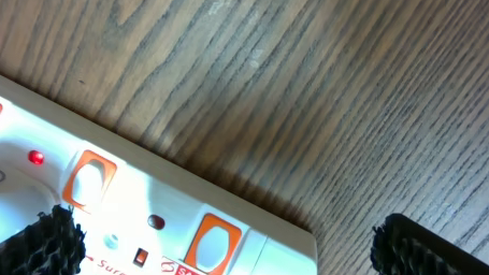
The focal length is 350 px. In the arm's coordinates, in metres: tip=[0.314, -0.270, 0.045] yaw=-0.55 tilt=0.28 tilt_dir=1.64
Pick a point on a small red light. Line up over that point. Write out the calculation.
Small red light: pixel (37, 157)
Going straight down, the gripper lands at: (256, 162)
Error right in the image ≈ -0.084 m
Error up in the image ≈ 0.005 m
Image right, in the arm's axes = (cos(yaw), sin(yaw)) = (cos(-0.55), sin(-0.55)) = (0.853, -0.523)
Image up, in the arm's axes = (-sin(yaw), cos(yaw)) = (0.523, 0.853)
Move = error right × image right + error up × image up = -0.084 × (0.853, -0.523) + 0.005 × (0.523, 0.853) = (-0.069, 0.048) m
Target = tip + move = (0.314, -0.270) + (-0.069, 0.048) = (0.245, -0.222) m
Length of the move = √((-0.069)² + 0.048²) = 0.084 m
Lined up to begin with (within 0.02 m)? 0.084 ≥ 0.02, so no
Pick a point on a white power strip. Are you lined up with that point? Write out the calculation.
White power strip: pixel (225, 250)
Going straight down, the gripper lands at: (256, 162)
Error right in the image ≈ -0.008 m
Error up in the image ≈ -0.026 m
Image right, in the arm's axes = (cos(yaw), sin(yaw)) = (cos(-0.55), sin(-0.55)) = (0.853, -0.523)
Image up, in the arm's axes = (-sin(yaw), cos(yaw)) = (0.523, 0.853)
Move = error right × image right + error up × image up = -0.008 × (0.853, -0.523) + (-0.026) × (0.523, 0.853) = (-0.020, -0.018) m
Target = tip + move = (0.314, -0.270) + (-0.020, -0.018) = (0.294, -0.288) m
Length of the move = √((-0.020)² + (-0.018)²) = 0.027 m
Lined up (within 0.02 m)? 0.027 ≥ 0.02, so no
